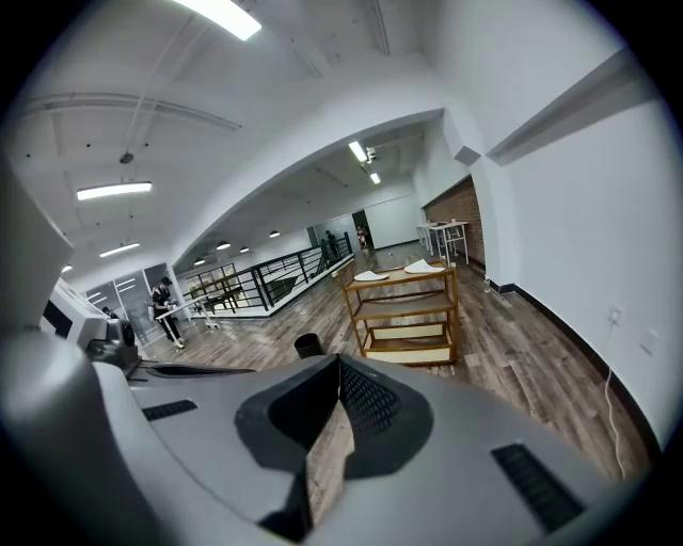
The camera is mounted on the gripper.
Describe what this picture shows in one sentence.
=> A fisheye view over grey gripper parts shows a large white room with a wood-look floor, a three-tier wooden rack with white items on top, black railings, and a person standing near a white table on the left.
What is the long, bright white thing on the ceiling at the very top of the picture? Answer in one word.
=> Light
Tell me how far it is between the point at <312, 135> and the shelf at <412, 309>. [m] Tell me briefly.
=> I'd say 2.26 metres.
How far is the shelf at <412, 309> from me, looking through this camera in m? Tell me briefly.
=> Estimated at 0.94 metres.
Which object lies further away from the lens, the point at <264, 304> or the point at <312, 135>? Tell me briefly.
=> Probably the point at <264, 304>.
